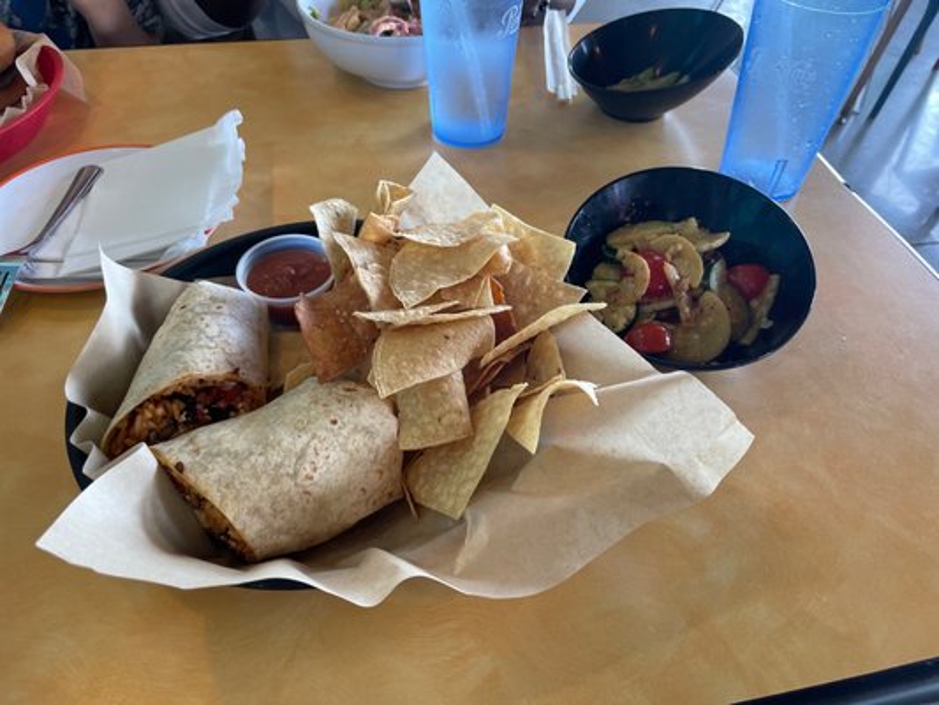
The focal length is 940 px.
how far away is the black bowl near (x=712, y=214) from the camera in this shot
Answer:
Estimated at 57.6 cm.
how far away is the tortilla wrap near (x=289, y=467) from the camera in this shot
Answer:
Estimated at 43.3 cm.
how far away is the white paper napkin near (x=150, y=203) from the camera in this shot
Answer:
Estimated at 60.4 cm.
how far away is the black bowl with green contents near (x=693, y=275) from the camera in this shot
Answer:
Estimated at 53.9 cm.
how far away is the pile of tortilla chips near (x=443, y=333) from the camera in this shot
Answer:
Estimated at 46.5 cm.
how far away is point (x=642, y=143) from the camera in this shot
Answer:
Estimated at 68.6 cm.
